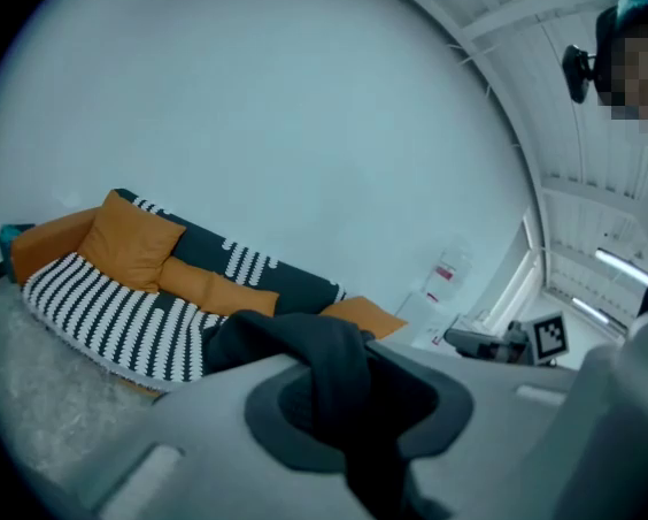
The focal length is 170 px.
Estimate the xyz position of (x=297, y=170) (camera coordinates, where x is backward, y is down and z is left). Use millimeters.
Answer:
(-866, -475, 151)

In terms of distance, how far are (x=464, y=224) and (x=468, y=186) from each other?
338 mm

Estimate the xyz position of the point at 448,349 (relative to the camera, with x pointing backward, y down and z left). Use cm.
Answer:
(-167.5, 112.1, -150.8)

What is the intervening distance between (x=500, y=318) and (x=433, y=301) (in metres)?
2.34

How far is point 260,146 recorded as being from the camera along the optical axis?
78.3 cm

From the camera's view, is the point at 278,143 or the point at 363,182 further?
the point at 363,182

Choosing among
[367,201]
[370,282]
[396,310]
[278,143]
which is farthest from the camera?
[396,310]

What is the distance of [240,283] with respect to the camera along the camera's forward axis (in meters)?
0.92

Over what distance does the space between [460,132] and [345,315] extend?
5.221 feet

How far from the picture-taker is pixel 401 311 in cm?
137.7

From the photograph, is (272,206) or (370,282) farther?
(370,282)

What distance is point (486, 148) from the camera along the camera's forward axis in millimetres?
987

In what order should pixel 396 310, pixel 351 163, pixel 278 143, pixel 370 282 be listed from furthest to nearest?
1. pixel 396 310
2. pixel 370 282
3. pixel 351 163
4. pixel 278 143

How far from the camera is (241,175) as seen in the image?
2.692ft

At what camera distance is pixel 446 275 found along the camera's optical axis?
1.15 metres

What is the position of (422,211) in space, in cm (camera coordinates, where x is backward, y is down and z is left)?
(-109.7, -35.5, -70.0)

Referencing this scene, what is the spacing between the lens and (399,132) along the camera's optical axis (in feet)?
2.84

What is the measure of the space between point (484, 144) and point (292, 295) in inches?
78.99

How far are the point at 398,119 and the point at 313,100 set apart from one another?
1.725 feet

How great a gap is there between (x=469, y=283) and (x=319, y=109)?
7.033 ft

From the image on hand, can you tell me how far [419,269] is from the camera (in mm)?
1296

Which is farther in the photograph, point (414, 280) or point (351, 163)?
point (414, 280)

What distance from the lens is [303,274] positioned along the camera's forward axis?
106.8cm
